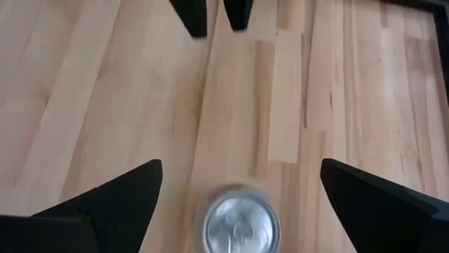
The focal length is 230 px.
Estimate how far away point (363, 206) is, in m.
0.079
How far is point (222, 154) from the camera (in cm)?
28.7
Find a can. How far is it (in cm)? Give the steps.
Pixel: (236, 223)
Endpoints: (195, 218), (278, 218)
Size in the image = 278 - 195 = 83 px
Physical size ~ 10.0 cm
Depth = focal length * physical size / size in the image = 230 * 10.0 / 83 = 27.7 cm
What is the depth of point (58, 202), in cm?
24.7
